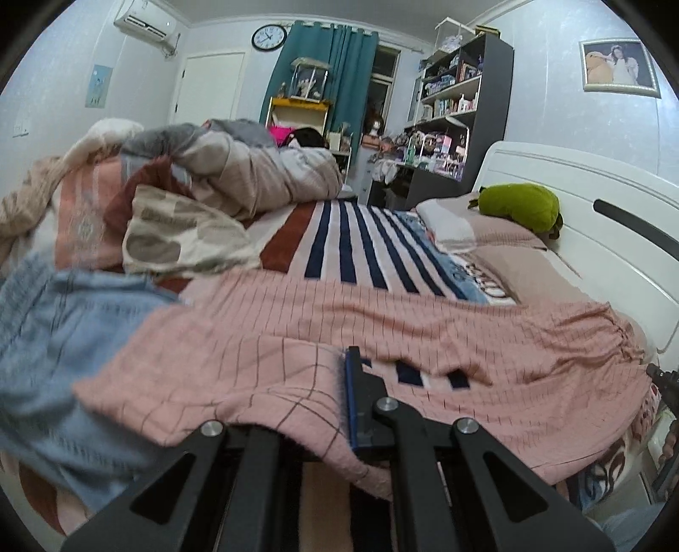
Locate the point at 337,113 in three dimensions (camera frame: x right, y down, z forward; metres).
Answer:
(0.002, -1.898, 2.415)

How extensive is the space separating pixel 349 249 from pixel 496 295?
1.373ft

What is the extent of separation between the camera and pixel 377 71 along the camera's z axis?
2.319 metres

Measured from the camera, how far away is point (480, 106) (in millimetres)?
1178

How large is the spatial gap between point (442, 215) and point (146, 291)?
108.3cm

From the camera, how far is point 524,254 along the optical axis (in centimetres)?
69.6

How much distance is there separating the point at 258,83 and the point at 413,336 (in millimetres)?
3234

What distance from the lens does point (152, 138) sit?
17.40 inches

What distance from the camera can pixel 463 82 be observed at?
1.279 metres

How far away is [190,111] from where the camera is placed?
2.294 metres

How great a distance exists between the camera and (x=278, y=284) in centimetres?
42.4

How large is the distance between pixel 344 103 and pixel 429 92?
0.945 m

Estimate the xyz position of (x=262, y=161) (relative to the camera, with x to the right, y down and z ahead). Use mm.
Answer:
(-233, -392, 726)

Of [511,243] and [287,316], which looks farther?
[511,243]

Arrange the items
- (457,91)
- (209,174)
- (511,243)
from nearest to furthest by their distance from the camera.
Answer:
(209,174) → (511,243) → (457,91)

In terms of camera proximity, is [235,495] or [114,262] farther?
[114,262]

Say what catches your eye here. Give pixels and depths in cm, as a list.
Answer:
- pants (382, 322): 37.7 cm

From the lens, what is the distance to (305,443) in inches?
2.68
